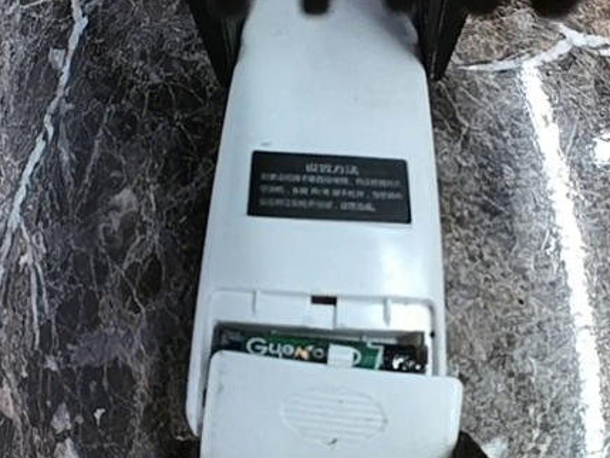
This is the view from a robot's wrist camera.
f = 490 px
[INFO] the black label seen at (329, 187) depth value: 4.4in
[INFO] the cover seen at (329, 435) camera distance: 3.4in
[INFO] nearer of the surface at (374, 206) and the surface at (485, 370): the surface at (374, 206)
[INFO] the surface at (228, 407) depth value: 3.5in
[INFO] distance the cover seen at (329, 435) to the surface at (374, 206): 2.0in
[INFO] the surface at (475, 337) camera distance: 5.4in
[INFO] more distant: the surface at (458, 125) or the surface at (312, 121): the surface at (458, 125)
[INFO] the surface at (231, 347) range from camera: 3.9in
